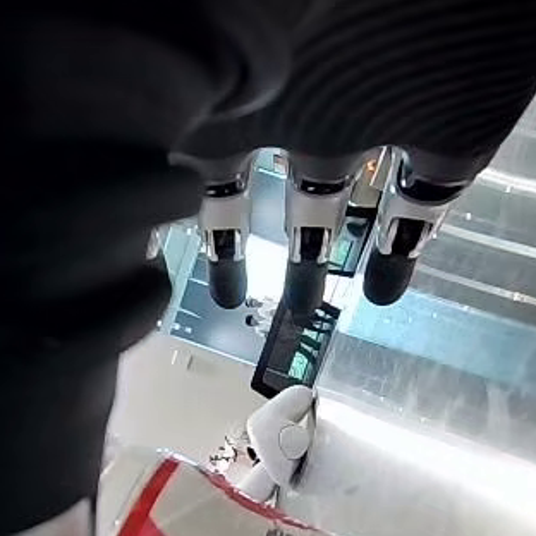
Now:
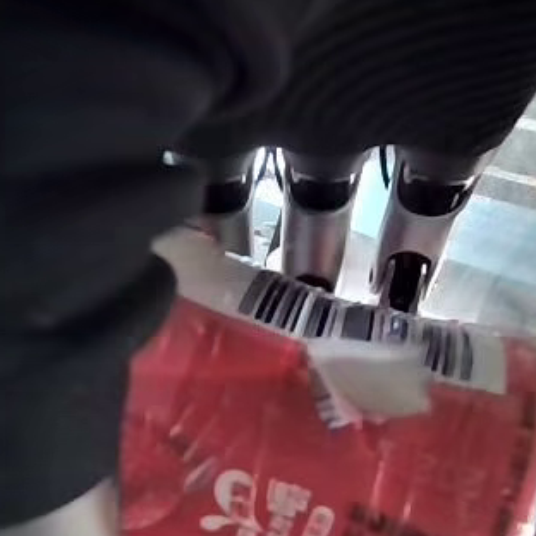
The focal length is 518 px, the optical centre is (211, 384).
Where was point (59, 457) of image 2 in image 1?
on the gripper
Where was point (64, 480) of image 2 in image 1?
on the gripper
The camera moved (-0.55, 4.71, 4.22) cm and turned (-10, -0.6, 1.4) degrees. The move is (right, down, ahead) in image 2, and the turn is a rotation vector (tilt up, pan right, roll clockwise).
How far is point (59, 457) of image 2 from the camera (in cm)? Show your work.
In image 1: it moves with the camera, so can't triangulate
Estimated depth ~ 6.5 cm
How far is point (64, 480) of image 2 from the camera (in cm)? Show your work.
In image 1: it moves with the camera, so can't triangulate
Estimated depth ~ 6.7 cm
